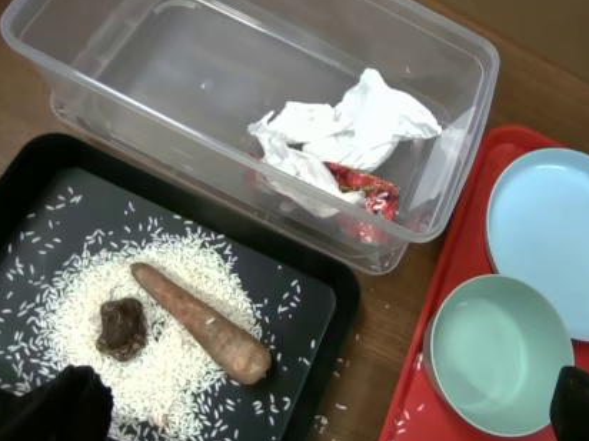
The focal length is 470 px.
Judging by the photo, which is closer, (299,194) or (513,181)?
(299,194)

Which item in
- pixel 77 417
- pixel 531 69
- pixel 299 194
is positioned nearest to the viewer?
pixel 77 417

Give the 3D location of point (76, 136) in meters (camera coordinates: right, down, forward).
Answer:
(-0.176, -0.069, 0.392)

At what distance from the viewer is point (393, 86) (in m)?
0.439

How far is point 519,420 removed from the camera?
0.344 meters

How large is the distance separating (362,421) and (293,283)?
12.0 cm

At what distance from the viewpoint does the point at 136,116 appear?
1.017ft

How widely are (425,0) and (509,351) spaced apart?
1.217 ft

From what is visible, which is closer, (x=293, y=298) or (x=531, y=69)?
(x=293, y=298)

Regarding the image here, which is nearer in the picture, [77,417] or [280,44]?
[77,417]

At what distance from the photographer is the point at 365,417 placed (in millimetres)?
355

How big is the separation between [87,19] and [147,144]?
11.9 cm

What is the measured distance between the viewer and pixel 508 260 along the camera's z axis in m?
0.407

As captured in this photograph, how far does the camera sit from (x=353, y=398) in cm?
35.9

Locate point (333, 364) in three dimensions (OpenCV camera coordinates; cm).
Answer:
(3.0, 10.7, 34.2)

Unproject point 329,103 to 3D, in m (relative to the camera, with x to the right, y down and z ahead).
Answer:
(0.033, -0.109, 0.432)

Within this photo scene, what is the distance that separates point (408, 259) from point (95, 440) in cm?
33.7

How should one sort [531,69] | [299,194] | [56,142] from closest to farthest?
[299,194]
[56,142]
[531,69]

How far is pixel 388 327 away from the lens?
38.0 centimetres

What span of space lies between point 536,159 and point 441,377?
231mm

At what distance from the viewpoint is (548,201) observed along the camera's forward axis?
43.3cm

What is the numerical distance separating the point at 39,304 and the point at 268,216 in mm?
181

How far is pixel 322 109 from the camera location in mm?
414
